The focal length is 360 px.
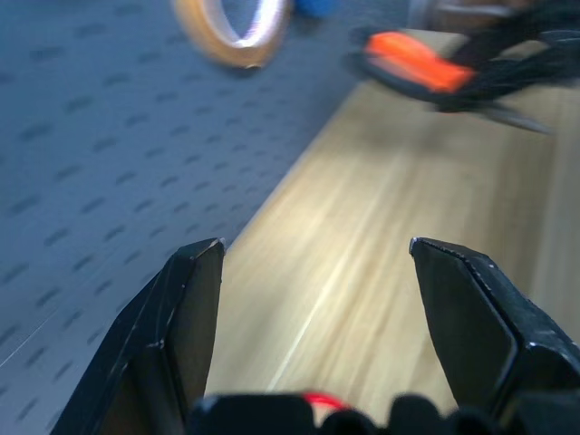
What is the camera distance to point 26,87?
6.05 inches

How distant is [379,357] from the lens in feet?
0.824

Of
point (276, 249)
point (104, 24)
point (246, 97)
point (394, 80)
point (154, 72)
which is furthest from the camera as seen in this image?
point (276, 249)

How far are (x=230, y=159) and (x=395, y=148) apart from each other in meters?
0.199

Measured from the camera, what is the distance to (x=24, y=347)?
19.6cm

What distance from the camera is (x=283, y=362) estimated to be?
257mm

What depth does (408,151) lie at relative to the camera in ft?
1.279

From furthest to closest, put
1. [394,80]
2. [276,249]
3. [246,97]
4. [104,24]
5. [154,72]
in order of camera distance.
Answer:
[276,249] → [246,97] → [394,80] → [154,72] → [104,24]

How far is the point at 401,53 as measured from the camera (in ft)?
0.817

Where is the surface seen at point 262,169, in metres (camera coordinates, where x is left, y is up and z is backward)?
(0.025, 0.047, -0.334)

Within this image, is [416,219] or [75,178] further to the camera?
[416,219]

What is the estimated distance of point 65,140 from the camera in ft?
0.575

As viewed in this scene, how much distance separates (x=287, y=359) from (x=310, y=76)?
0.854ft

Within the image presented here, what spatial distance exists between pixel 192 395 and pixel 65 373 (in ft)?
0.678

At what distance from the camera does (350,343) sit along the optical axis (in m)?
0.260

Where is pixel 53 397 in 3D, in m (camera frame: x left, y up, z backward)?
(0.150, -0.113, -0.225)

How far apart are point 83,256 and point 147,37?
12.9 cm

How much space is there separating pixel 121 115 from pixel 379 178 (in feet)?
0.830

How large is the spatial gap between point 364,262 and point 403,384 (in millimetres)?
101

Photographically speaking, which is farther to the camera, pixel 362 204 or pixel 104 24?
pixel 362 204

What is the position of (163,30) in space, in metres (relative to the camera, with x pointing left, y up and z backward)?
(0.071, 0.107, -0.200)

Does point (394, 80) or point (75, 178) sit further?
point (394, 80)

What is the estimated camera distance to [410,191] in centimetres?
35.2
